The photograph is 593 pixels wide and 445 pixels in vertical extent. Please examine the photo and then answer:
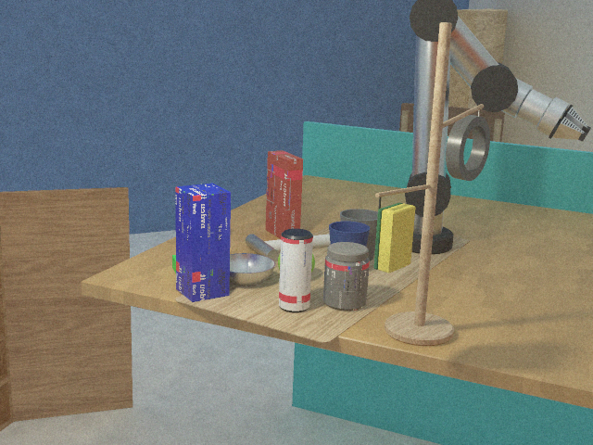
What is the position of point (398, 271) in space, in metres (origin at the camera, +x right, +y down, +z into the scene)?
(0.200, 0.095, 1.563)

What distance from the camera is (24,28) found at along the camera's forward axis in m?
3.770

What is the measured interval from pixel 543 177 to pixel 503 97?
0.536m

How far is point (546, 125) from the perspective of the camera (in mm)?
1596

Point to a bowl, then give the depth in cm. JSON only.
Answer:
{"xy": [249, 265], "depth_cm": 151.2}

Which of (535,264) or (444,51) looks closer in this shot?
(444,51)

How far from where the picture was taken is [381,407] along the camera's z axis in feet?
8.000

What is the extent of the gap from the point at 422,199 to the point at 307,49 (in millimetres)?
2918

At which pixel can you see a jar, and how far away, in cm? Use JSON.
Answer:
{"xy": [346, 276], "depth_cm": 133.4}

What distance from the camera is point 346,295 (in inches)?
52.86

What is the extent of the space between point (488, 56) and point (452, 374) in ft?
2.350

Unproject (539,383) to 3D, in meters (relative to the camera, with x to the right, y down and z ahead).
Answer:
(0.348, 0.230, 1.145)

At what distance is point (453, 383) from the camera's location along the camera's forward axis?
232.1 cm

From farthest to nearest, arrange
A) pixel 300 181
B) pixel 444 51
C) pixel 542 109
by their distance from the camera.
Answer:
pixel 300 181
pixel 542 109
pixel 444 51

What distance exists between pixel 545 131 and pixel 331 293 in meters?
0.593

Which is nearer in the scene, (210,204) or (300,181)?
(210,204)

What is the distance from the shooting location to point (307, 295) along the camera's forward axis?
4.391 feet

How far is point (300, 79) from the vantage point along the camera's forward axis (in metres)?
4.446

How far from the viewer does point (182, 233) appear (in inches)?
53.92
